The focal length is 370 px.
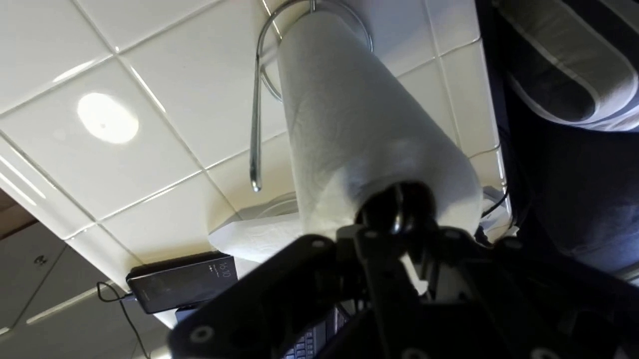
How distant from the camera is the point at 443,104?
0.450 meters

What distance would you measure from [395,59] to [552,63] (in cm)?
44.4

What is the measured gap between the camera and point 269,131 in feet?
1.425

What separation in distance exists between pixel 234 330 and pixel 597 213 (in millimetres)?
981

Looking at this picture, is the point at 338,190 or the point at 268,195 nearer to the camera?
the point at 338,190

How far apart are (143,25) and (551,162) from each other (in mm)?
886

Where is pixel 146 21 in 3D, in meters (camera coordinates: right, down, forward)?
(-0.169, -0.154, 0.353)

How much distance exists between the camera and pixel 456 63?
42.3 cm

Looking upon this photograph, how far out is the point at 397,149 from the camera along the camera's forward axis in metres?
0.153

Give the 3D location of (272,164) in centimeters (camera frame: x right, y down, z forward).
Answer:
(-6.3, -2.1, 45.8)

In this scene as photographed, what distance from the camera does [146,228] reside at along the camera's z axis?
1.564 ft

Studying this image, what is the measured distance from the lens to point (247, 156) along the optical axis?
44.7cm

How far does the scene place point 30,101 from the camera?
0.373m

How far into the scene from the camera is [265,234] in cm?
46.7

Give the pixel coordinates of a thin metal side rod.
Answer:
(256,145)

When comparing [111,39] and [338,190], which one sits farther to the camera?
[111,39]

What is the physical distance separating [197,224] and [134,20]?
0.254 m

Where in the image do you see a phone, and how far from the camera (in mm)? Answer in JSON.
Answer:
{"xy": [184, 281], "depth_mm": 520}

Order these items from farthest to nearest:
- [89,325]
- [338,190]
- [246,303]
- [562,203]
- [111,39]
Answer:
[562,203] → [89,325] → [111,39] → [338,190] → [246,303]
